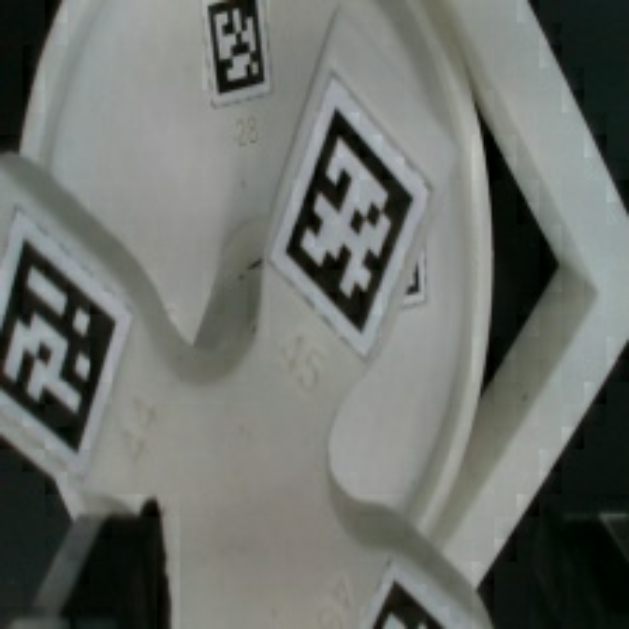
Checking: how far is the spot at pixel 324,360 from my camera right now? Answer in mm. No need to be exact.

95

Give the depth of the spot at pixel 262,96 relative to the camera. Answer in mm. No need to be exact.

192

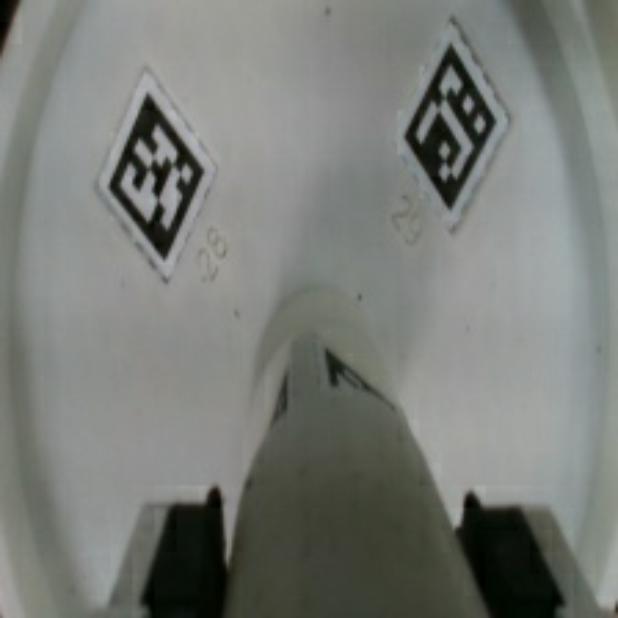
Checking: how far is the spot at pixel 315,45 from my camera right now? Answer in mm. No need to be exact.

129

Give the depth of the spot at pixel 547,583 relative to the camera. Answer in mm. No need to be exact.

68

